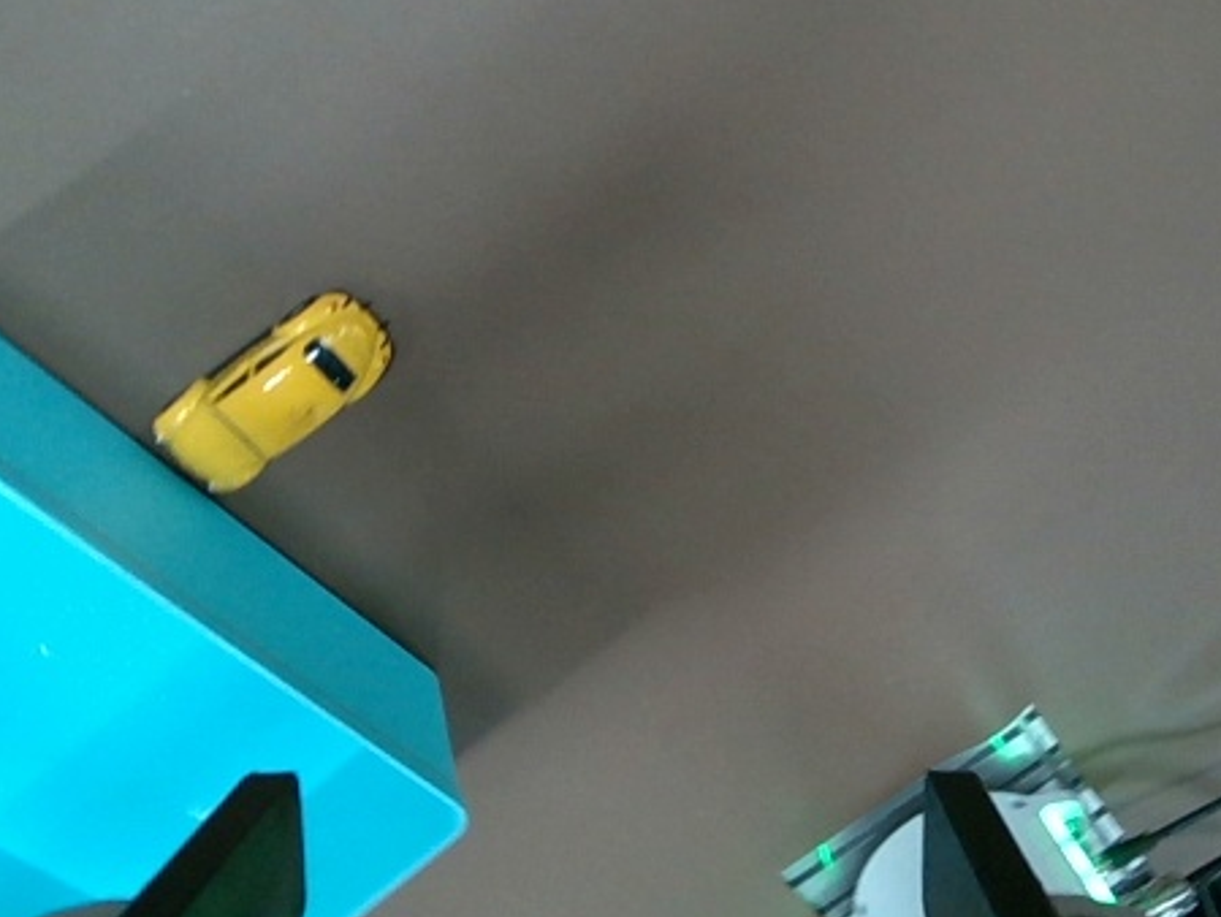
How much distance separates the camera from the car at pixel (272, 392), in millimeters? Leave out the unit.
439
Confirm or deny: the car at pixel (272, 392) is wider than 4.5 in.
nope
